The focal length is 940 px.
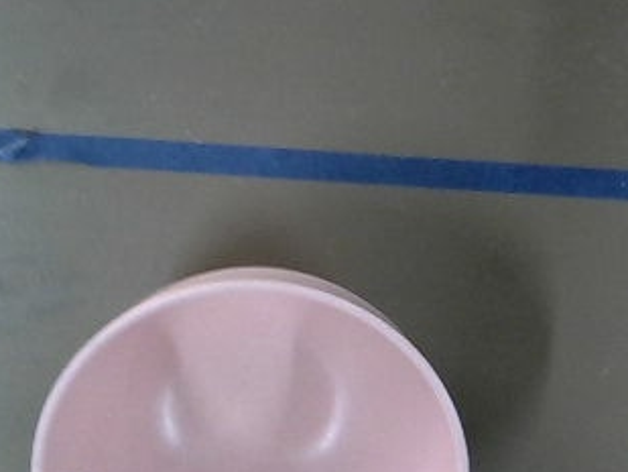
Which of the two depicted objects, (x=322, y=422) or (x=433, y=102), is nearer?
(x=433, y=102)

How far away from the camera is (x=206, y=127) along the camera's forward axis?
0.294 m

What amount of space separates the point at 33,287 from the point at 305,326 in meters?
0.090

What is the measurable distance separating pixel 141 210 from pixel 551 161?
5.21 inches

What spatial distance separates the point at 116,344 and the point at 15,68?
9.1 centimetres

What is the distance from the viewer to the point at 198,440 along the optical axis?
0.323 m

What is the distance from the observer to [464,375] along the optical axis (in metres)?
0.321

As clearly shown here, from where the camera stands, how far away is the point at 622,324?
0.315 metres

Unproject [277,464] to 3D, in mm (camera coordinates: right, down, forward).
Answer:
(-12, 77, 326)

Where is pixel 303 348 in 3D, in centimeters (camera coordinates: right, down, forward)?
(-0.3, 3.7, 31.1)

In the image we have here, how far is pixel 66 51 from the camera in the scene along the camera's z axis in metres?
0.287

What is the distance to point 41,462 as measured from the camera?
0.267 metres

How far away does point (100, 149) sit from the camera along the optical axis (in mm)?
296

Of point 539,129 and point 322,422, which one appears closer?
point 539,129

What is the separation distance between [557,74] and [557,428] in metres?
0.122

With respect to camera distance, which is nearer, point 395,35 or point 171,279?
point 395,35

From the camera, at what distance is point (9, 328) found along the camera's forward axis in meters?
0.316

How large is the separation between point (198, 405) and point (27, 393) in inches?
2.30

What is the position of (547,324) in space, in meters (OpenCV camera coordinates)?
(0.077, 0.029, 0.315)

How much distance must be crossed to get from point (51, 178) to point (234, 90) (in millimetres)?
65

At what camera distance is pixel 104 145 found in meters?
0.296
